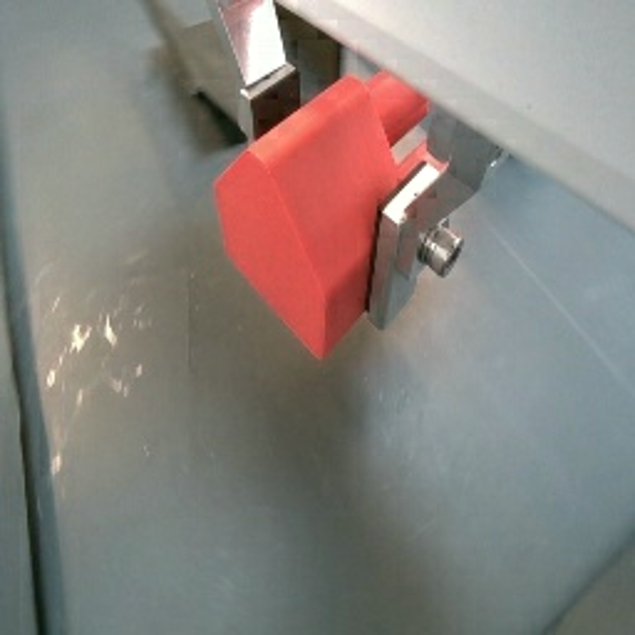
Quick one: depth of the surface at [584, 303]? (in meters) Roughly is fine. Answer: 0.20
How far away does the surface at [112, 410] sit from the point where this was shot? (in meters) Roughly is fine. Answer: 0.17
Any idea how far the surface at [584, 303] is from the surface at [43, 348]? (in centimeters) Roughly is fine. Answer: 28
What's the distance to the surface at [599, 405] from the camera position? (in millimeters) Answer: 177
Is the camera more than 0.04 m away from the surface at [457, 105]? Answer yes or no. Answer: Yes
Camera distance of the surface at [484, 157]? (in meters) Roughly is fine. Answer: 0.10
